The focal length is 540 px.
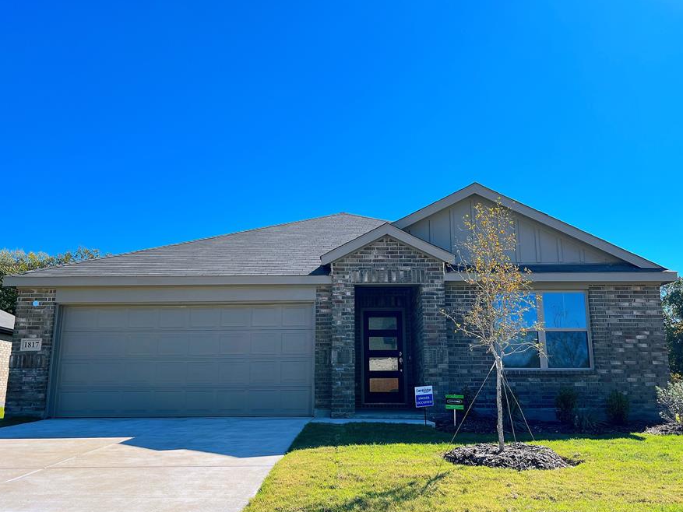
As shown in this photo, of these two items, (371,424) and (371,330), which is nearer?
(371,424)

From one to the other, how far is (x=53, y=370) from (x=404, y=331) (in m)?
8.18

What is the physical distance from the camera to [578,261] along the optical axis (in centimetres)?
1235

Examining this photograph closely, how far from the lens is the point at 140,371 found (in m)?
12.1

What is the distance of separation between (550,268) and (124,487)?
377 inches

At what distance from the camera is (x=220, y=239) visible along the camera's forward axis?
1525 cm

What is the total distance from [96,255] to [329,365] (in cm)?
3385

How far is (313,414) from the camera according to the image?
11533 mm

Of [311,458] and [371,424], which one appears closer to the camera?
[311,458]

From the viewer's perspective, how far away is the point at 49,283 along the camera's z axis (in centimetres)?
1215

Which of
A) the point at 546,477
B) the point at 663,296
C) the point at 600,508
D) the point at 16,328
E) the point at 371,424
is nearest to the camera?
the point at 600,508

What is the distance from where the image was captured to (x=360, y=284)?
1170 cm

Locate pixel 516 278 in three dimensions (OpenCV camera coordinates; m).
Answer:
(2.71, 0.36, 8.30)

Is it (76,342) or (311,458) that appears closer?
(311,458)

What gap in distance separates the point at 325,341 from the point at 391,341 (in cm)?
271

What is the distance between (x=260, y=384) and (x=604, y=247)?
27.3 ft

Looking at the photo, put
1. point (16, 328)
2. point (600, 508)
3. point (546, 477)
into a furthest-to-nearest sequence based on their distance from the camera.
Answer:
point (16, 328) > point (546, 477) > point (600, 508)

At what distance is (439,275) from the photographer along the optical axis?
11.7 meters

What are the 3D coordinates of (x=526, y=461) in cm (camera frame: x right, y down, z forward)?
(235, 261, 681)

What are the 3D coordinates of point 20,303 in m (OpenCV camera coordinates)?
(-7.23, 1.07, 12.27)

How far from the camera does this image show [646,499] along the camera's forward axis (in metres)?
5.23

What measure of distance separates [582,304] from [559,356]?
1301 mm

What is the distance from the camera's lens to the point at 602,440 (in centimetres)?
881
